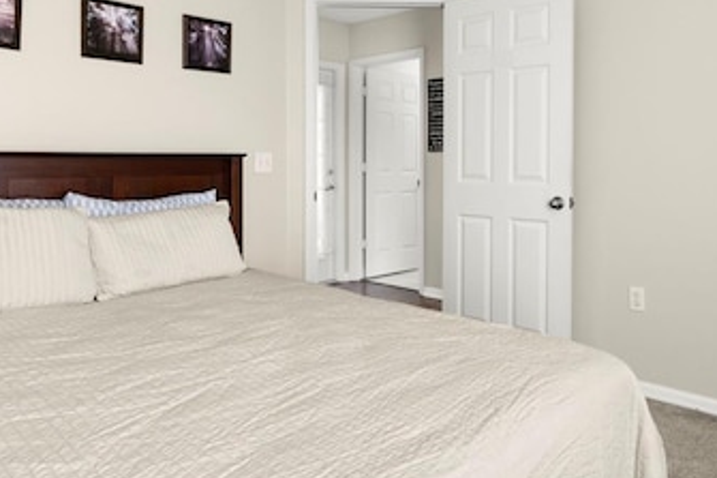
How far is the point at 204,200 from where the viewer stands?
9.55ft

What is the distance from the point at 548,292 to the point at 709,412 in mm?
890

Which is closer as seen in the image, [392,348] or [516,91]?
[392,348]

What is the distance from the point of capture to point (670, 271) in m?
2.88

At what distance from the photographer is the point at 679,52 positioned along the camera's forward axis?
8.92 ft

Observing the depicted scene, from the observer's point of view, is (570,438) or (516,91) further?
(516,91)

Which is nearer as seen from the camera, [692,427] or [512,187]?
[692,427]

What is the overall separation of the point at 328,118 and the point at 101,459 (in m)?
4.60

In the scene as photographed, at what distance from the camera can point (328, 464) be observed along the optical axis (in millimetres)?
1071

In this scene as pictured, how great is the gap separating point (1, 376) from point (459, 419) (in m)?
1.05

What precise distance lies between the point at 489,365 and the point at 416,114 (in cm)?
454

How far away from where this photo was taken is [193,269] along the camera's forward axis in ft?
8.35

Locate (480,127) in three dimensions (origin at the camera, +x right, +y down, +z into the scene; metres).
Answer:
(0.69, -0.63, 3.33)

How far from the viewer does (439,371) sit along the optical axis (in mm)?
1477

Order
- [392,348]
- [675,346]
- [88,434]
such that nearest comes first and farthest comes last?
[88,434] → [392,348] → [675,346]

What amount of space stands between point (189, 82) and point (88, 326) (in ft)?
5.28

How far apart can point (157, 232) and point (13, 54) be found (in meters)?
0.95

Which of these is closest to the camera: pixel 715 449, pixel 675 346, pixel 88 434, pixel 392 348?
pixel 88 434

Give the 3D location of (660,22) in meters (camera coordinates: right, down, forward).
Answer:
(1.47, -1.05, 2.77)

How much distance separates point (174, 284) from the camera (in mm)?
2491

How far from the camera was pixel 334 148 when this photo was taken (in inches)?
217

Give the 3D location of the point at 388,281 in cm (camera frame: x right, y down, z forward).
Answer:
(30, 37, 567)

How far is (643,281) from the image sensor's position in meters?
2.99
